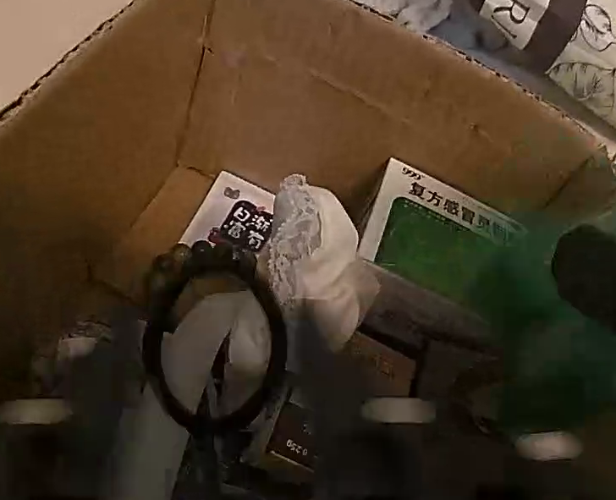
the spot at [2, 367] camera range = 17cm
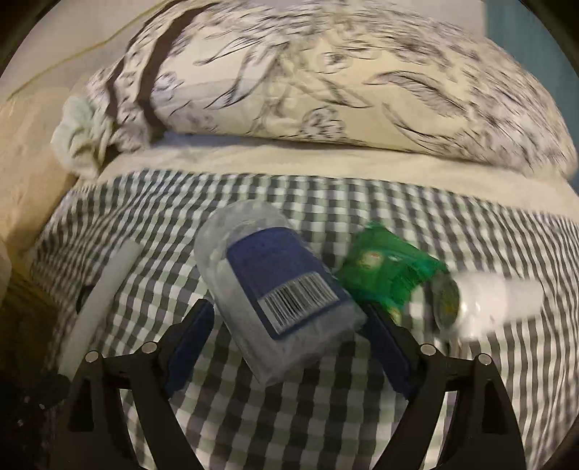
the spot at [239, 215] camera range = 13cm
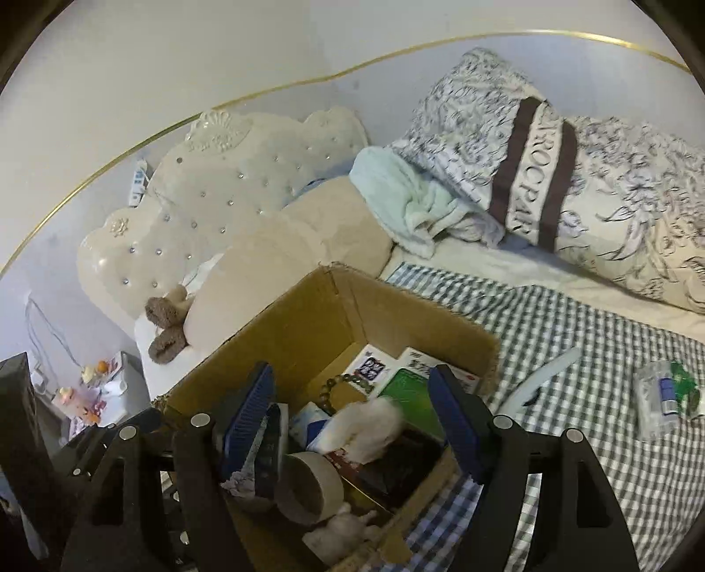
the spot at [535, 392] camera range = 27cm
